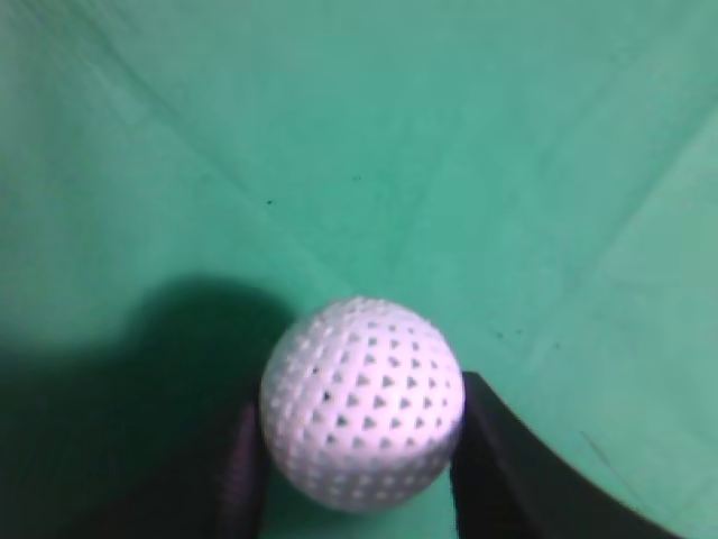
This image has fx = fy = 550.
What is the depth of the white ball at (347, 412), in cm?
10.1
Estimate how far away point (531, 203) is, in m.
0.171
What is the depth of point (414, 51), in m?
0.177
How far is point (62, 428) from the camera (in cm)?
17.5
